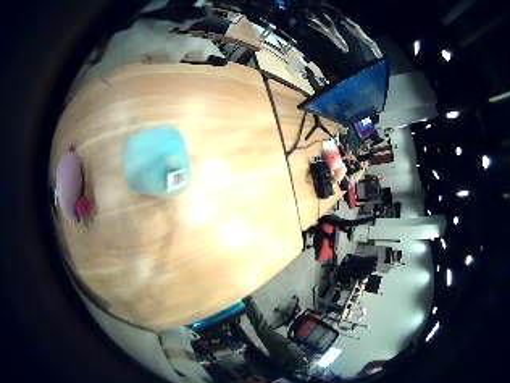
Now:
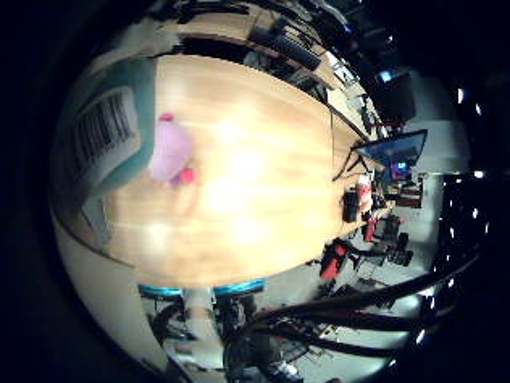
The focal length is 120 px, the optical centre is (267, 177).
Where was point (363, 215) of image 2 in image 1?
[340, 184]
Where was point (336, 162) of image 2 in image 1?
[288, 131]
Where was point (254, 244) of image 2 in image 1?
[191, 273]
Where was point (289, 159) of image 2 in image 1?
[202, 139]
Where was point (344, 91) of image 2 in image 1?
[281, 57]
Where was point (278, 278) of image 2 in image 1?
[276, 276]
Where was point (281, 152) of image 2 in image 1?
[187, 134]
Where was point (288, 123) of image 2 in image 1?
[193, 94]
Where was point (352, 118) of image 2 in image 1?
[297, 83]
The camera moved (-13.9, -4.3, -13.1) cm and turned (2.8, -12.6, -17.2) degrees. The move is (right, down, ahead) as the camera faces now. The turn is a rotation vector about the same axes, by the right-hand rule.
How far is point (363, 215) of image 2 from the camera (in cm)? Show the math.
In image 1: (340, 184)
Lens distortion: too large to triangulate
Estimated depth: about 79.3 cm
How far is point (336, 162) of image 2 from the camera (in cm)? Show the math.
In image 1: (288, 131)
Lens distortion: too large to triangulate
Estimated depth: about 62.3 cm
